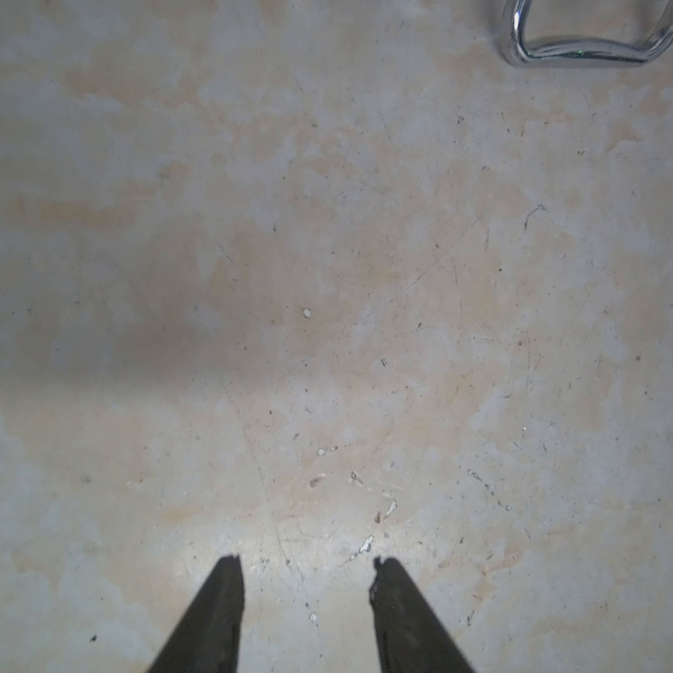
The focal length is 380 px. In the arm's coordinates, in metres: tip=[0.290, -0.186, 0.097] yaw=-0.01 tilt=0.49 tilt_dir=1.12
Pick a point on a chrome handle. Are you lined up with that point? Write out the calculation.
Chrome handle: at (563, 52)
Spot straight below the gripper: (250, 453)
Error right in the picture ≈ 0.155 m
Error up in the picture ≈ 0.184 m
Picture right, in the arm's axes = (cos(yaw), sin(yaw)) = (cos(-0.01), sin(-0.01)) = (1.000, -0.010)
Picture up, in the arm's axes = (-sin(yaw), cos(yaw)) = (0.010, 1.000)
Move = error right × picture right + error up × picture up = 0.155 × (1.000, -0.010) + 0.184 × (0.010, 1.000) = (0.157, 0.182) m
New position = tip + move = (0.290, -0.186) + (0.157, 0.182) = (0.447, -0.004) m
Length of the move = √(0.157² + 0.182²) = 0.240 m
Lined up (within 0.02 m)? 0.240 ≥ 0.02, so no
